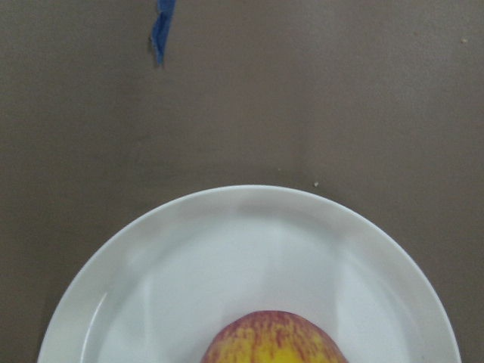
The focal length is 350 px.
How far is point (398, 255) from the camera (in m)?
0.160
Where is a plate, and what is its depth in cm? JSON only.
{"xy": [219, 255], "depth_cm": 16.9}
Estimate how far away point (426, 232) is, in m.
0.178
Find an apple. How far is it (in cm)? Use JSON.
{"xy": [262, 336], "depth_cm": 14.4}
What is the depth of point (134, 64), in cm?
18.3
